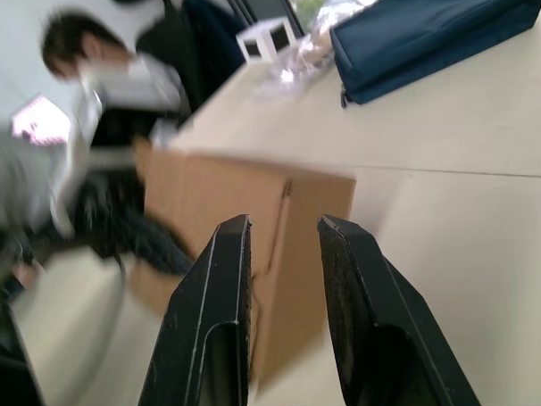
Between pixel x=96, y=165 and pixel x=53, y=59, the more distant from the lens is pixel x=53, y=59.
From the lens, pixel x=356, y=285 is about 0.067 m away.
From the look of it, pixel x=82, y=185 is 0.188 m from the camera.
Looking through the camera, pixel x=511, y=192 is about 0.251 m away.
The distance from the camera to pixel x=55, y=33 is 1.050 m.
Along the camera's viewing axis, pixel x=178, y=303 is 0.063 m out.
